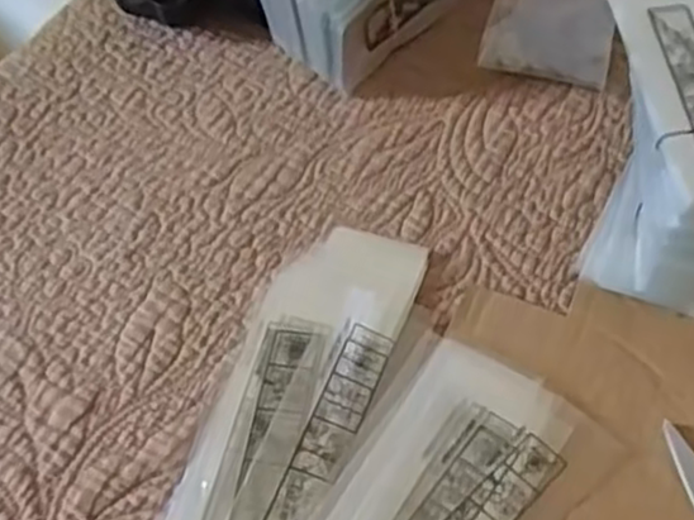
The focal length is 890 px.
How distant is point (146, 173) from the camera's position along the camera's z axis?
47.0 cm

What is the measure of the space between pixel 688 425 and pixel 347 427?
0.140 meters

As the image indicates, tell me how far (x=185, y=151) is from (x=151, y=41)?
0.302 ft

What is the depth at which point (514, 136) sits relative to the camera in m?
0.460

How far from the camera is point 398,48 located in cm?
50.2

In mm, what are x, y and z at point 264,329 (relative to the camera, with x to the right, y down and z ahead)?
(-35, 31, 396)

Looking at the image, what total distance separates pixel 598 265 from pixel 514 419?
8.6cm

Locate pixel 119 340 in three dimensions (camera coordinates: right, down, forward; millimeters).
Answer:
(-101, 37, 413)

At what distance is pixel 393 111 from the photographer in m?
0.480

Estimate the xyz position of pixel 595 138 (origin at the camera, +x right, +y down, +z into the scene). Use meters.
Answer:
(0.129, -0.063, 0.453)

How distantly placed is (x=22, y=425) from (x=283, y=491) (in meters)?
0.120

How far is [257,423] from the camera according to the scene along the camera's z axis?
1.199ft

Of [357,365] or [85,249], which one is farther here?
[85,249]

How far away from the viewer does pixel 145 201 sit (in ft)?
1.506

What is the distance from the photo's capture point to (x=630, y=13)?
1.436 ft

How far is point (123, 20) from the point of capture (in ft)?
1.776

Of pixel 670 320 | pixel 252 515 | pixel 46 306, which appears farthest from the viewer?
pixel 46 306

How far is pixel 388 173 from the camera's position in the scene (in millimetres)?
455

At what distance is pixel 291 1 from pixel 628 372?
25.3 centimetres

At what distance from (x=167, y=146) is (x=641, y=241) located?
24.9 centimetres

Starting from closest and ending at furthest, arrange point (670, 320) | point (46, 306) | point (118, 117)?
point (670, 320) < point (46, 306) < point (118, 117)

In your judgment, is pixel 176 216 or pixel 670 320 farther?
pixel 176 216

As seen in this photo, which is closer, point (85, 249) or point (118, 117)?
point (85, 249)
